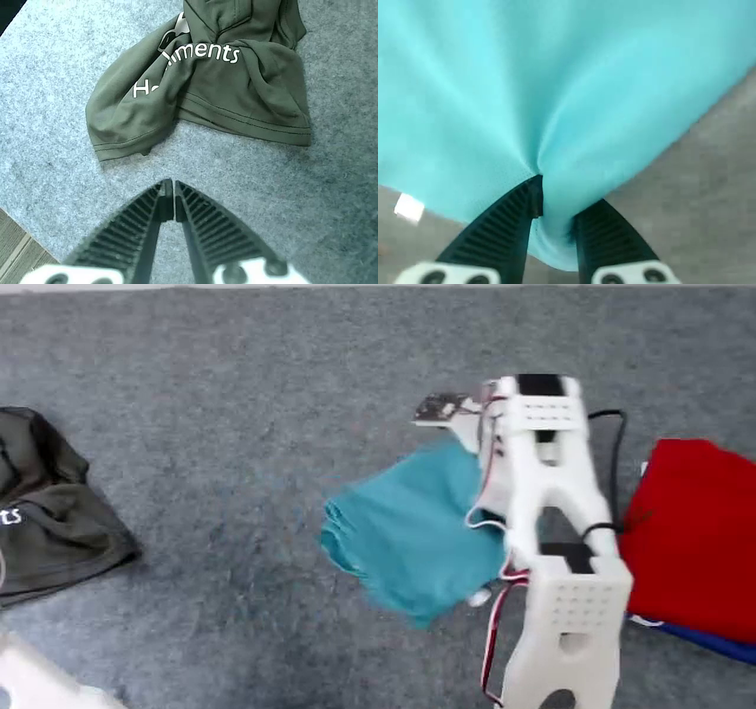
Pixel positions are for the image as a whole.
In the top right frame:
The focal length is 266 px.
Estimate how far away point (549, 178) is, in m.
0.128
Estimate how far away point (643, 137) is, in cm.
11.9
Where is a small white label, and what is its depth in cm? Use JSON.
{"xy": [409, 207], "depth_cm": 17.2}
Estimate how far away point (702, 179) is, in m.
0.129
